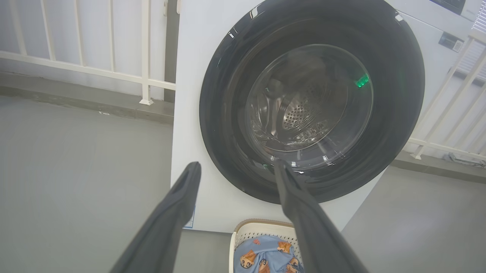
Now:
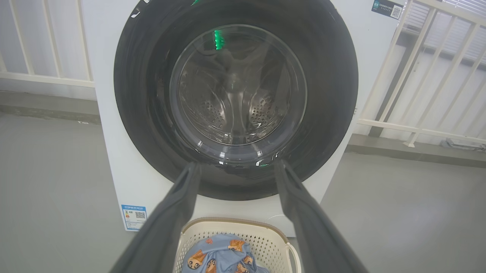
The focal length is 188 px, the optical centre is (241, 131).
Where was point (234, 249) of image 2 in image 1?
[282, 251]
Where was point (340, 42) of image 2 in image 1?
[415, 70]
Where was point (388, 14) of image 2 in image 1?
[451, 47]
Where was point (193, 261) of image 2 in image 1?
[245, 260]
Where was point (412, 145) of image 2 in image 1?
[419, 157]
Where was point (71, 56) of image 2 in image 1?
[98, 45]
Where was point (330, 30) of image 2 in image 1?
[410, 59]
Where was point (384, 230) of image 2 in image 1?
[400, 237]
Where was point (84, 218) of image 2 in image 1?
[122, 213]
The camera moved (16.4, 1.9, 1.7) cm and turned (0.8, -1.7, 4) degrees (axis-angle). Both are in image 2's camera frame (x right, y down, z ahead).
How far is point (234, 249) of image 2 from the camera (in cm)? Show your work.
In image 1: (282, 251)
Lens distortion: small
Without the rotation = (282, 251) rotated by (-0.8, 1.7, -4) degrees = (297, 252)
Shift in x = 297 − 234 = 63 px
Pixels from centre = 297 − 241 = 56 px
Depth = (focal length × move right − pixels from centre × move ahead) / shift = (188 × 16.4 − 56 × 1.7) / 63 = (3083.2 − 95.2) / 63 = 2988 / 63 = 47.4 cm
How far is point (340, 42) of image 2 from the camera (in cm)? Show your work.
In image 1: (415, 70)
Lens distortion: too large to triangulate
Depth ≈ 32.1 cm
